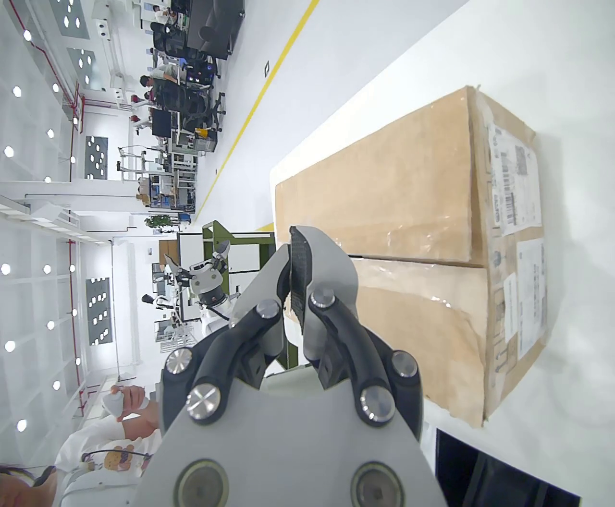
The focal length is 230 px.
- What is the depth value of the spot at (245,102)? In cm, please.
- 277.3 cm
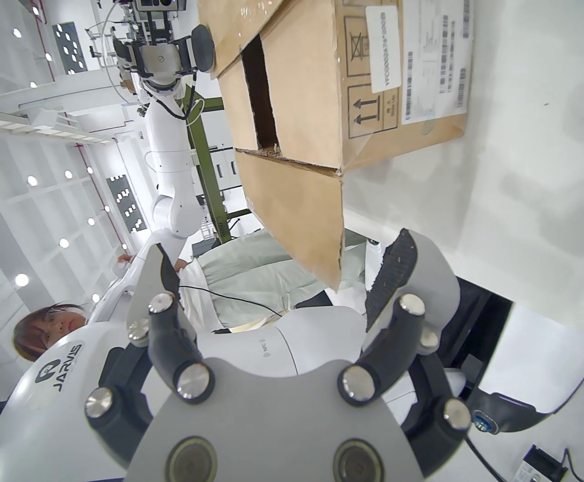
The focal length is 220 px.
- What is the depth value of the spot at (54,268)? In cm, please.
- 422.6 cm
